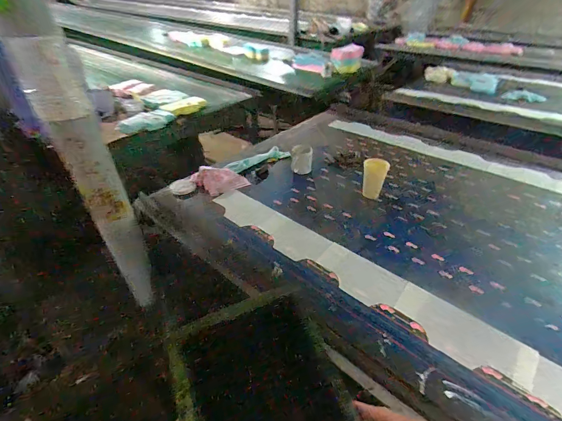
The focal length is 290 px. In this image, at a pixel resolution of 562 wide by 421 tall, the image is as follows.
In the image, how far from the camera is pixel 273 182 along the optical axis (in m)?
1.192

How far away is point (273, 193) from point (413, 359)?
2.356 ft

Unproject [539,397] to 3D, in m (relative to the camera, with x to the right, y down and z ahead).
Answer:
(0.517, 0.373, 0.583)

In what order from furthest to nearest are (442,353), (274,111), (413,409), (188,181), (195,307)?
1. (274,111)
2. (188,181)
3. (195,307)
4. (442,353)
5. (413,409)

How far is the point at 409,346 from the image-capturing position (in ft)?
2.144

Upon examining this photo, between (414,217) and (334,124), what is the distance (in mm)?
970

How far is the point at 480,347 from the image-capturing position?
65.3 cm

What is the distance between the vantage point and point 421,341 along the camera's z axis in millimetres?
664

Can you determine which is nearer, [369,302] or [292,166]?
[369,302]

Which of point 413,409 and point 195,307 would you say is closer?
point 413,409

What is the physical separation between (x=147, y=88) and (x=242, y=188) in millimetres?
1551

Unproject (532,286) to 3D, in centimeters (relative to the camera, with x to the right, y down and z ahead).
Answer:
(69.1, 21.0, 80.3)

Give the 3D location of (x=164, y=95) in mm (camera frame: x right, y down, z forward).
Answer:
(-841, -837, 2116)

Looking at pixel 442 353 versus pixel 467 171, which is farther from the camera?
pixel 467 171

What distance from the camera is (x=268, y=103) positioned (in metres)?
2.764

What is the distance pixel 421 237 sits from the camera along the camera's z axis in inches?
36.44

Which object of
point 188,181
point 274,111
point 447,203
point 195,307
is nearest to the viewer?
point 195,307

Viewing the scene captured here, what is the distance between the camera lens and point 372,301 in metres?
0.740

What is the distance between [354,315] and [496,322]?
38.4cm

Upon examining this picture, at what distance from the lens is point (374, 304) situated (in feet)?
2.402

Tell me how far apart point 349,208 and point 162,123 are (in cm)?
126.3

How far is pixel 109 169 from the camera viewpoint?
86.3cm

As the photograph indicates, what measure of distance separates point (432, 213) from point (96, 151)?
1078 mm
